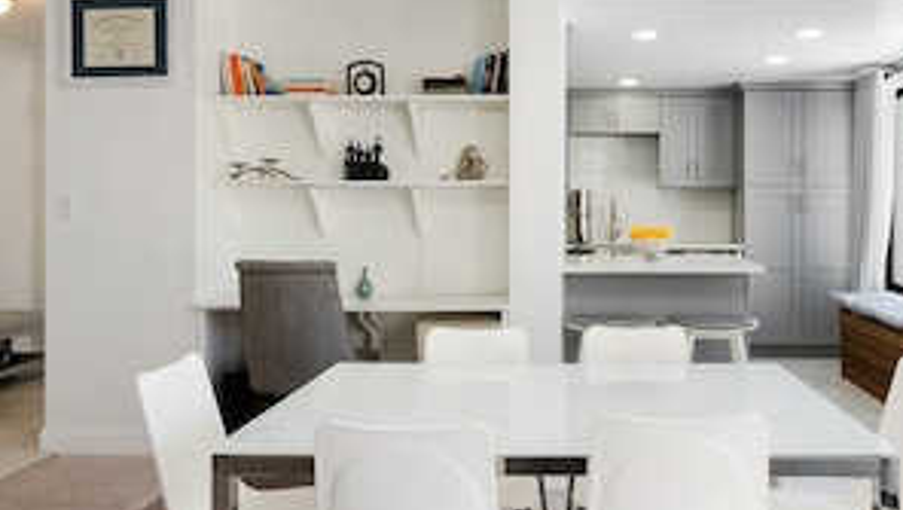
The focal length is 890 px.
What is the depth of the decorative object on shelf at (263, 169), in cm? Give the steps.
Opposite edges: (228, 177), (300, 178)
Real size ≈ 37.8 cm
Size in pixels = sqrt((300 - 228)^2 + (178 - 177)^2) = 72 px
Depth = focal length * real size / size in pixels = 890 * 37.8 / 72 = 467.2 cm
